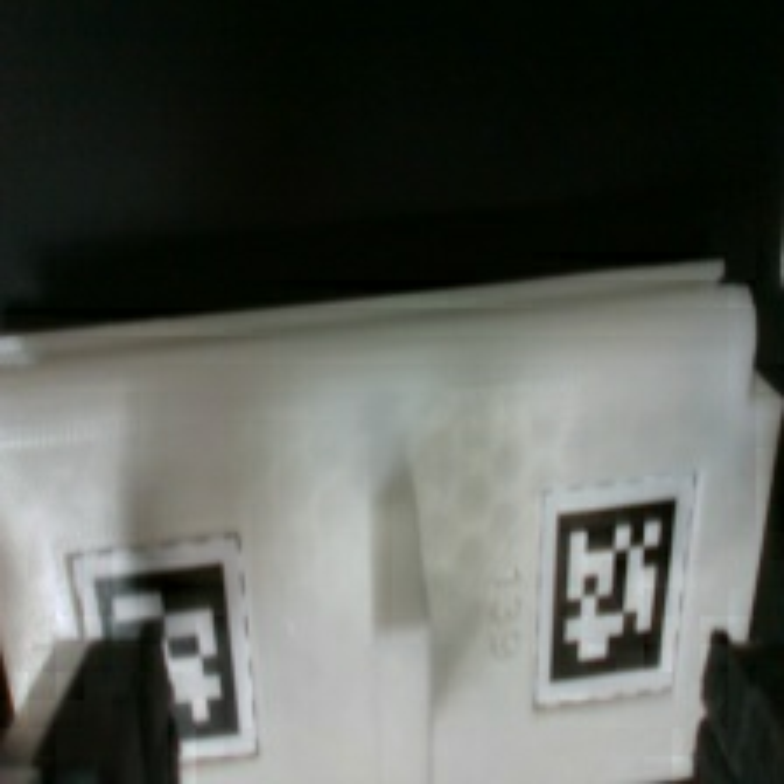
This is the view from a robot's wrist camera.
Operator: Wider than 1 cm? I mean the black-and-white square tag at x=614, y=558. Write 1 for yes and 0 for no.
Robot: 1
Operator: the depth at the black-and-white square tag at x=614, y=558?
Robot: That's 0.091 m.
